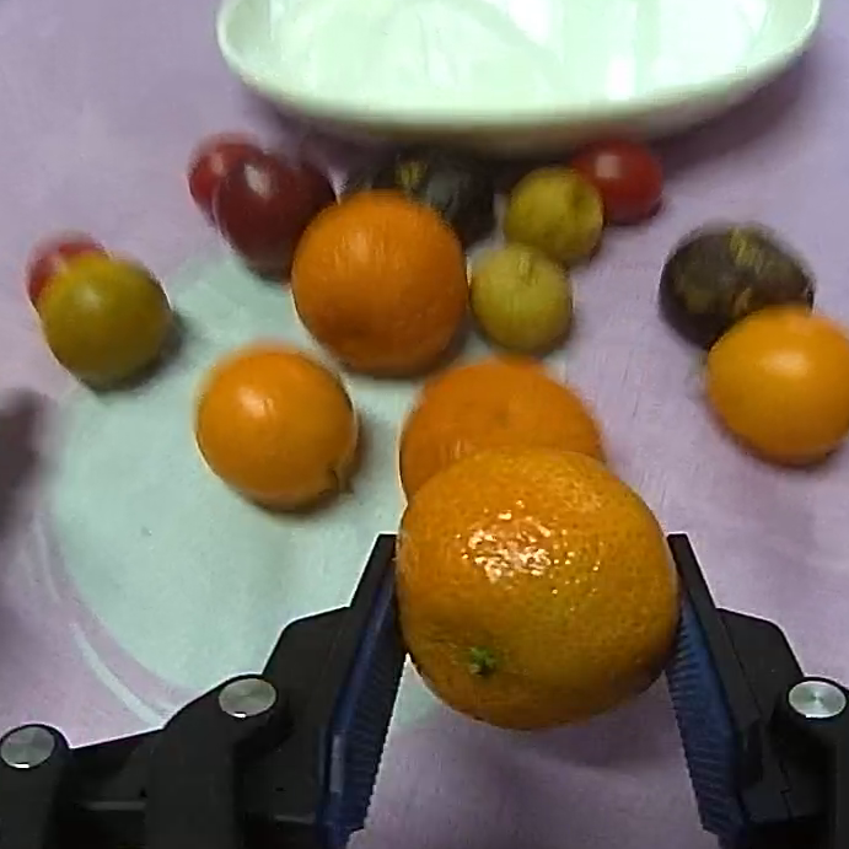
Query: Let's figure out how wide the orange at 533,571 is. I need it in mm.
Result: Looks like 38mm.
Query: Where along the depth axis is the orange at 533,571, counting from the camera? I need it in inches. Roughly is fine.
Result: Around 4in.
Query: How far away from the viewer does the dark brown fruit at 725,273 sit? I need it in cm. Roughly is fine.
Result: That's 19cm.
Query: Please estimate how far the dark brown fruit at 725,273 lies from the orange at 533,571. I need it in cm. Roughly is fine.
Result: 12cm or so.
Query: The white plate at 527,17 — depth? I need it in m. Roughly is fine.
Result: Maybe 0.31m.
